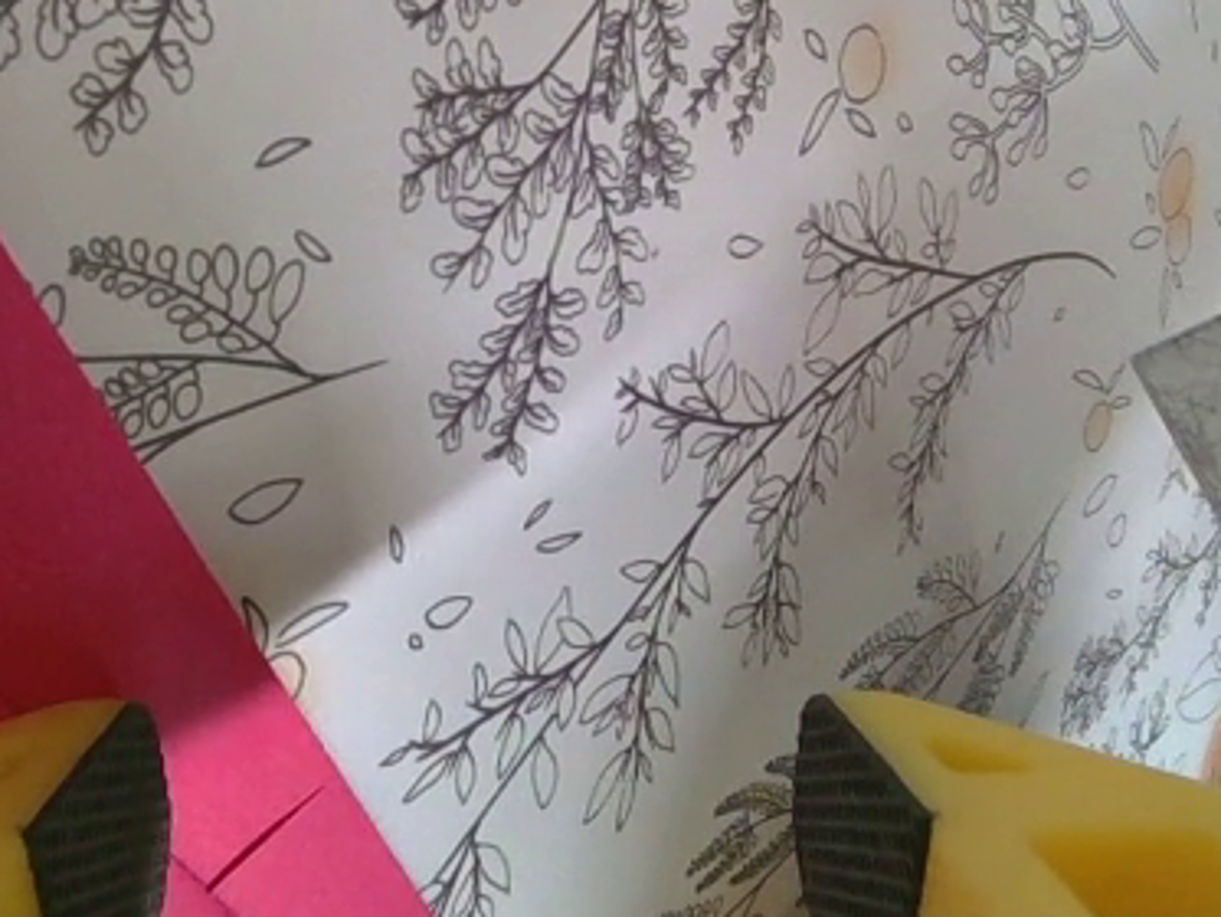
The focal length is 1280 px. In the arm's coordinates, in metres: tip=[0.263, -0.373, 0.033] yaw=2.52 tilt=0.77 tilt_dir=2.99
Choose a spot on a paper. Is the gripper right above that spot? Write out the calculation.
Paper: pixel (607, 27)
Where the gripper would land: (335, 672)
Error right in the image ≈ 0.030 m
Error up in the image ≈ 0.054 m
Image right, in the arm's axes = (cos(yaw), sin(yaw)) = (cos(2.52), sin(2.52)) = (-0.813, 0.582)
Image up, in the arm's axes = (-sin(yaw), cos(yaw)) = (-0.582, -0.813)
Move = error right × image right + error up × image up = 0.030 × (-0.813, 0.582) + 0.054 × (-0.582, -0.813) = (-0.056, -0.026) m
Target = tip + move = (0.263, -0.373) + (-0.056, -0.026) = (0.207, -0.399) m
Length of the move = √((-0.056)² + (-0.026)²) = 0.062 m
Lined up (within 0.02 m)? 0.062 ≥ 0.02, so no
